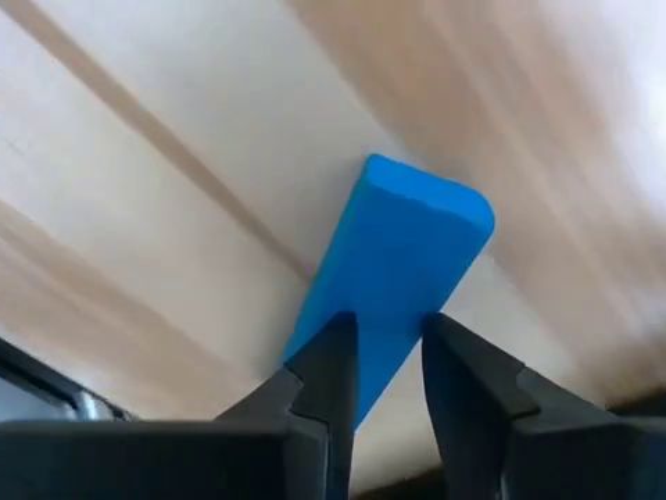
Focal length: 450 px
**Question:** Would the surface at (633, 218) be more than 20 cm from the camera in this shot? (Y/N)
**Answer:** N

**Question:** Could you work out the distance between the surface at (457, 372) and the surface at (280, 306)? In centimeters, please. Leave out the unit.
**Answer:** 5.4

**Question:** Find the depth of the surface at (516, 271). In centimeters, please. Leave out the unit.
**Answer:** 10.7

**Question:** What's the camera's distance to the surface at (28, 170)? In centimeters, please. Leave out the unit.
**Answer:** 10.3

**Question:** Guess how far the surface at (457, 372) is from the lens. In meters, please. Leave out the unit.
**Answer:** 0.079

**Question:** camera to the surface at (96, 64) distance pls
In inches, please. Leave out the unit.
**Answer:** 3.5

